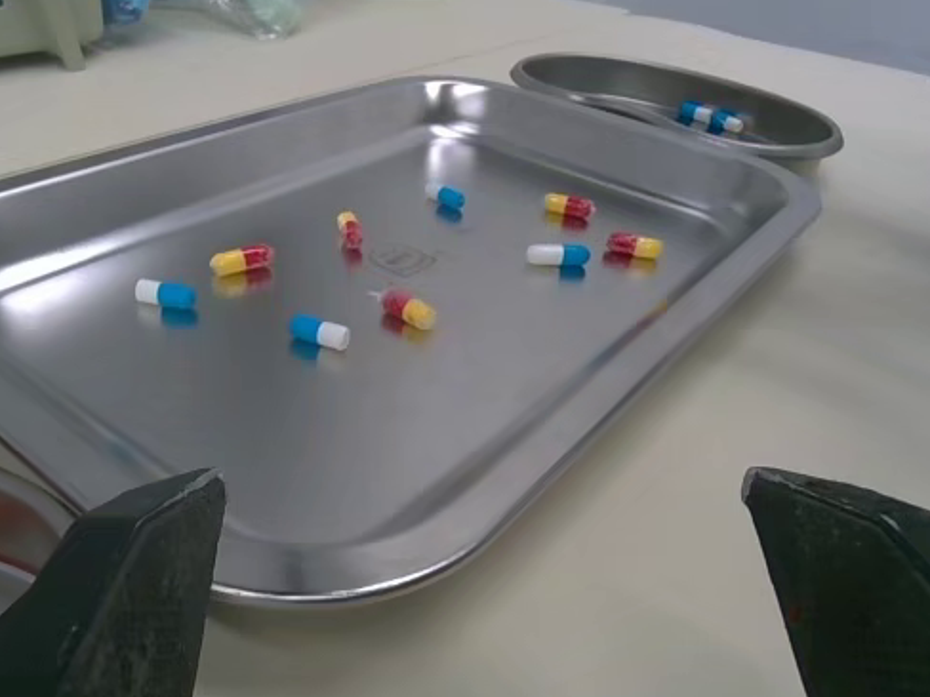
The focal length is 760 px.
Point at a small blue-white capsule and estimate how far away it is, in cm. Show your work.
Location: (166, 296)
Edge pixels: (135, 289), (195, 299)
Apparent size = √((195 - 135)² + (299 - 289)²) = 61 px
True size ≈ 2.0 cm
Distance from the camera = focal length · true size / apparent size = 760 · 2.0 / 61 = 24.9 cm
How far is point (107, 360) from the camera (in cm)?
21.1
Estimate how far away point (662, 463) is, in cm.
19.5
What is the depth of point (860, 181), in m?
0.375
